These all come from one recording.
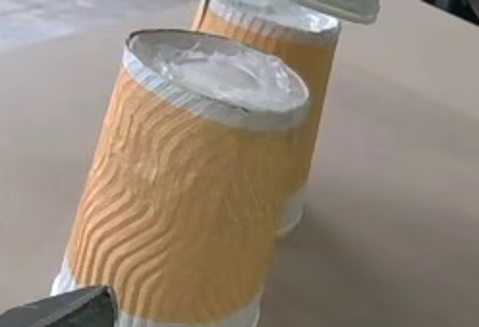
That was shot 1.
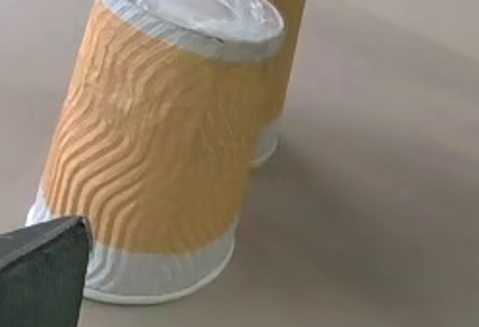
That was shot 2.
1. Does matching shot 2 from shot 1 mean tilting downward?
yes
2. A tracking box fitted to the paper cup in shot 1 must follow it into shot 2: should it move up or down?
up
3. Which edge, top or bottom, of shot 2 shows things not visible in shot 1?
bottom
